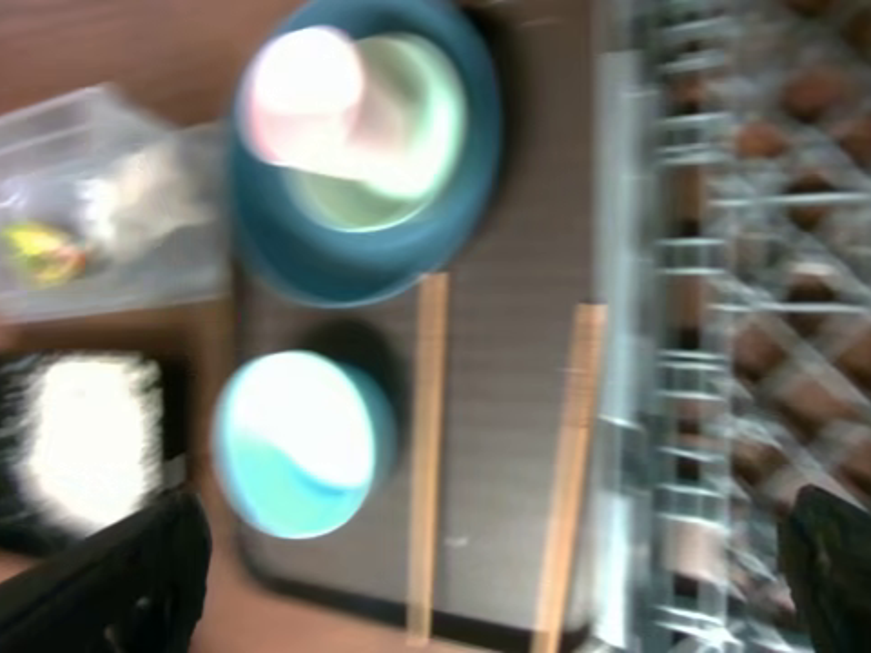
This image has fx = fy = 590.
Compared with the wooden chopstick at pixel (583, 380), which side is the dishwasher rack at pixel (857, 135) on in the image, left or right?
A: right B: left
A
Can you tell me whether moving the gripper 10 centimetres forward would leave its fingertips short of the wooden chopstick at pixel (583, 380)?
A: Yes B: No
A
To reach the wooden chopstick at pixel (583, 380) in this image, which way should the dishwasher rack at pixel (857, 135) go vertically?
A: up B: down
B
